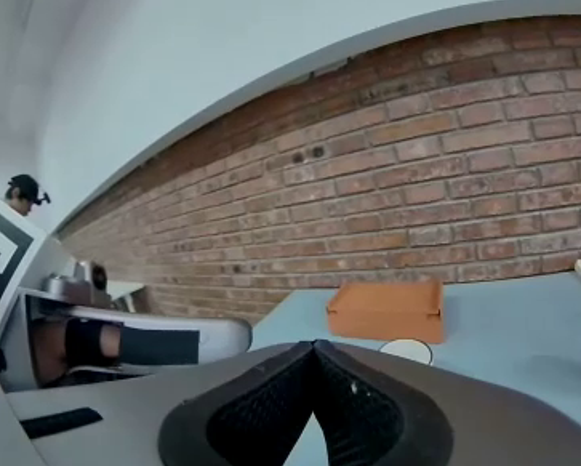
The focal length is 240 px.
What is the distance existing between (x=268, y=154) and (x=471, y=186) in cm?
61.0

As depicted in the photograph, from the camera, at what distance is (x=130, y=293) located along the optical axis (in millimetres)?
1426

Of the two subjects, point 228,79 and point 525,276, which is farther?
point 228,79

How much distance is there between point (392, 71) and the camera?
522 millimetres

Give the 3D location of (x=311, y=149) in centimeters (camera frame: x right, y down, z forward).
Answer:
(6.1, -25.0, 69.7)

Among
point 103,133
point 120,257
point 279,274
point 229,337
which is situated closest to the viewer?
point 229,337

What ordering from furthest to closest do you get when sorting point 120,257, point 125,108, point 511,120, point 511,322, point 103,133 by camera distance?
1. point 120,257
2. point 103,133
3. point 125,108
4. point 511,120
5. point 511,322

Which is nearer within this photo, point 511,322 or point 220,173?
point 511,322

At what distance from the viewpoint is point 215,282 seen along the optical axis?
3.553 feet

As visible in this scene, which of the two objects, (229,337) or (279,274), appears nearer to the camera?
(229,337)

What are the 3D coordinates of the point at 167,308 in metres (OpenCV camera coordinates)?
(-0.773, 0.471, 1.412)

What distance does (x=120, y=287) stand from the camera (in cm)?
159.6

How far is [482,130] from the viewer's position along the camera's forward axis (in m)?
0.453

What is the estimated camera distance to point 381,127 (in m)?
0.579

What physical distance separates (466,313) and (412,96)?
1.769 ft

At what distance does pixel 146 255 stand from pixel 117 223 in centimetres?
42.9

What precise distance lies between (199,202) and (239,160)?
0.964ft

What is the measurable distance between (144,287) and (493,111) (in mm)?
1958

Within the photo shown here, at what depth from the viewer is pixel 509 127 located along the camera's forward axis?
1.363 feet

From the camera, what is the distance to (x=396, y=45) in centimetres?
49.7

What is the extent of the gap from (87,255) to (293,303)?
8.758 feet

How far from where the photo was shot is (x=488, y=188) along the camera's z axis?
47.8 cm

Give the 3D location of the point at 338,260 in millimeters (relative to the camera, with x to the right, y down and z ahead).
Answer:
(149, 85, 739)
